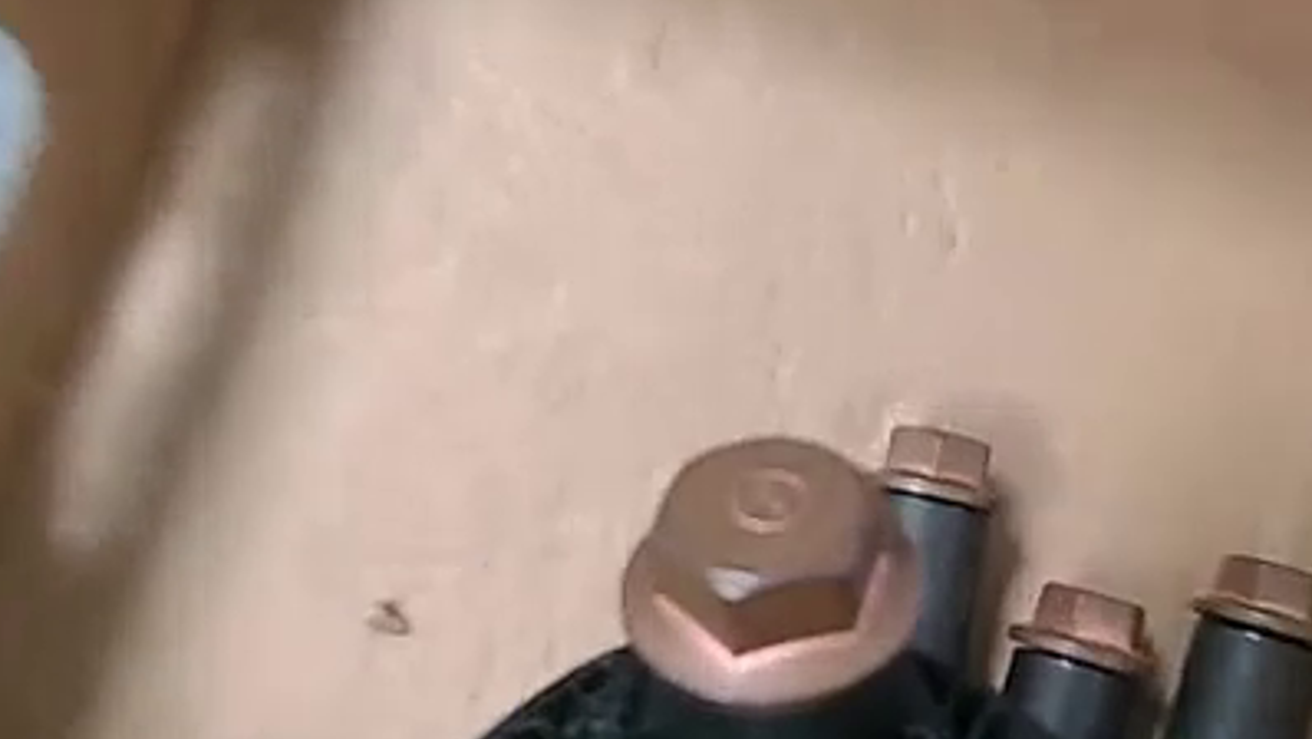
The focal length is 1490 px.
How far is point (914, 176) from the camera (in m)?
0.21
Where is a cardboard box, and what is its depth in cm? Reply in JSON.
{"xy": [565, 103], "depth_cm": 21.4}
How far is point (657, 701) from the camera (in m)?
0.12
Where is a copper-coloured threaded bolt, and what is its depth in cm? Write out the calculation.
Position in the image: (931, 463)
Opposite edges: (888, 452), (988, 474)
Size in pixels = √((988 - 888)² + (474 - 452)²) = 102 px
Real size ≈ 1.4 cm
Distance = focal length × real size / size in pixels = 1490 × 1.4 / 102 = 20.5 cm
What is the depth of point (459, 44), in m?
0.21
